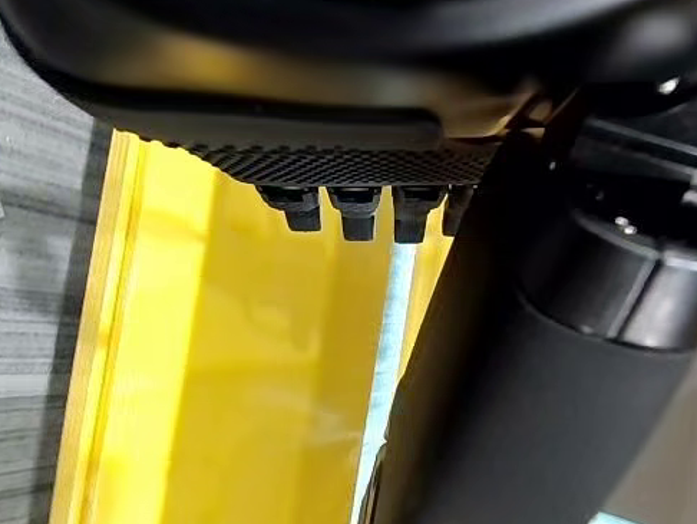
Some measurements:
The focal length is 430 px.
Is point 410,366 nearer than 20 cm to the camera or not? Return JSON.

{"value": true}

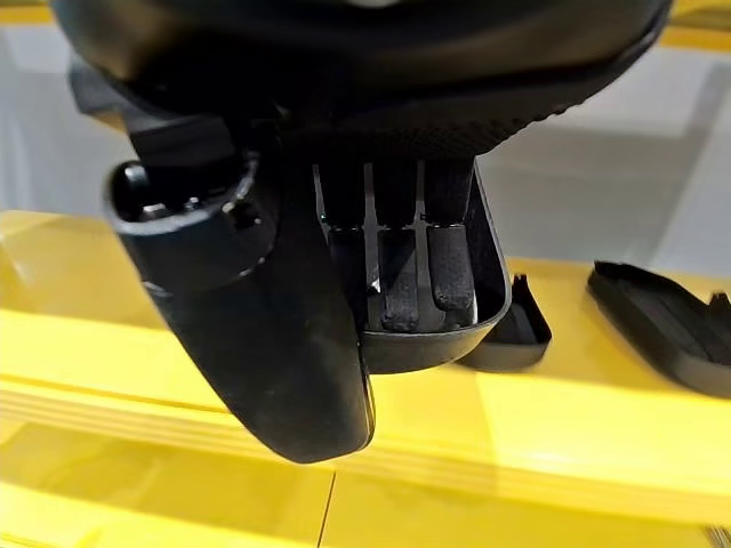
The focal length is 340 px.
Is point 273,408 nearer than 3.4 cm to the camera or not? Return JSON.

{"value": false}

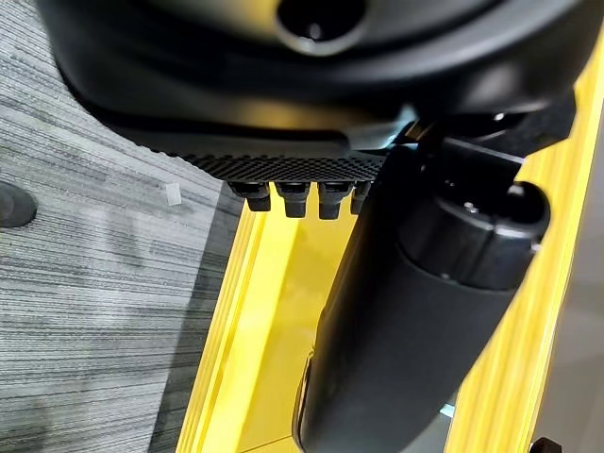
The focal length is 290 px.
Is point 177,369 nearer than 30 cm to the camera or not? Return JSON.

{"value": false}

